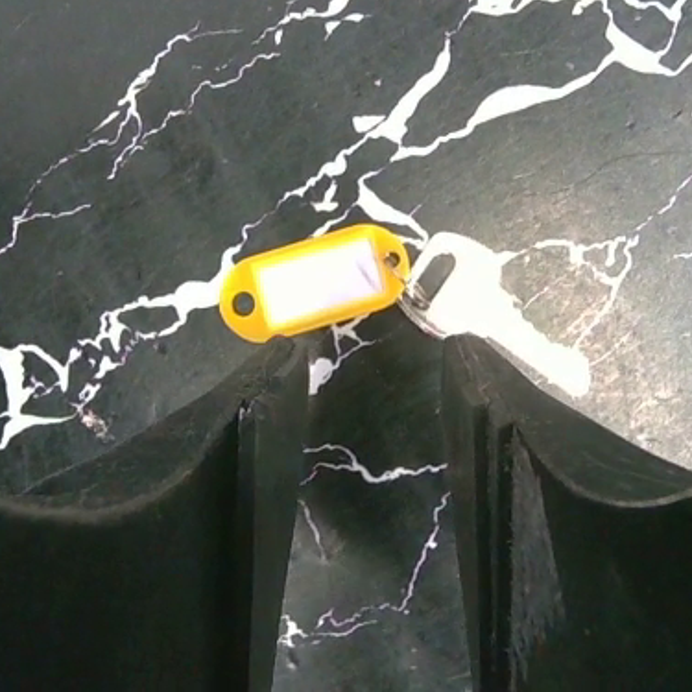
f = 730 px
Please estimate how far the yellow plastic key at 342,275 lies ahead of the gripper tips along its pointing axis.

Close to 2.9 cm.

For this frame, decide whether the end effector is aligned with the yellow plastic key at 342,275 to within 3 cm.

yes

